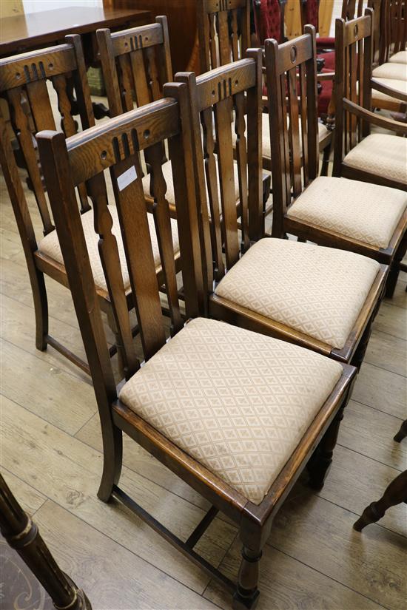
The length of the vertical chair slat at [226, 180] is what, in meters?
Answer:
About 0.420 m.
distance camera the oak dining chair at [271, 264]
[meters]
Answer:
About 1.598 m.
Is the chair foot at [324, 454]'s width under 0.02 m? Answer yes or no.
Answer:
No.
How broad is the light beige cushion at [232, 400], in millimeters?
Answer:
About 367 mm.
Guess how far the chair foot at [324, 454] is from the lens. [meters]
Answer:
About 1.537 m.
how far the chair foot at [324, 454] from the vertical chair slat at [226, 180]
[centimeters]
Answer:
About 67.9 cm.
